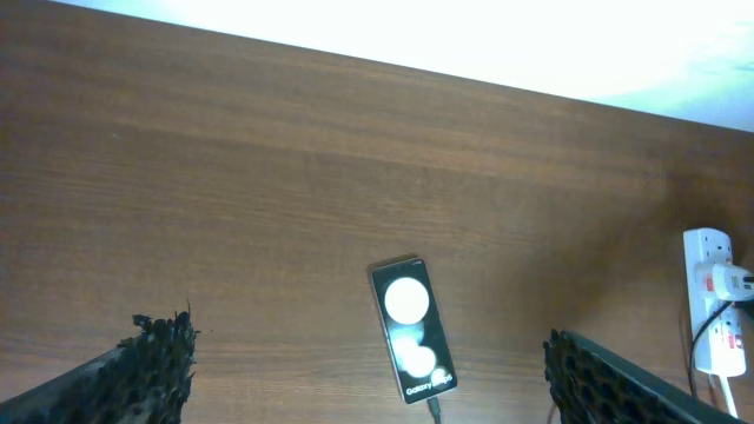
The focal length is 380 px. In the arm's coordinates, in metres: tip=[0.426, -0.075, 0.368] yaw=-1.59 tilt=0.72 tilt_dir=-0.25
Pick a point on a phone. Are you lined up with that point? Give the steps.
Phone: at (409, 313)
Where the gripper would land if lowered straight down: (312, 315)
Gap right in the picture ≈ 0.118 m
Gap up in the picture ≈ 0.002 m
Picture right, in the arm's axes = (cos(yaw), sin(yaw)) = (cos(-1.59), sin(-1.59)) = (-0.019, -1.000)
Picture up, in the arm's axes = (-sin(yaw), cos(yaw)) = (1.000, -0.019)
Move = gap right · picture right + gap up · picture up = 0.118 · (-0.019, -1.000) + 0.002 · (1.000, -0.019) = (0.000, -0.118) m
New position = tip + move = (0.426, -0.075) + (0.000, -0.118) = (0.426, -0.193) m
Length of the move = √(0.000² + (-0.118)²) = 0.118 m
Lined up (within 0.02 m)? 0.118 ≥ 0.02, so no
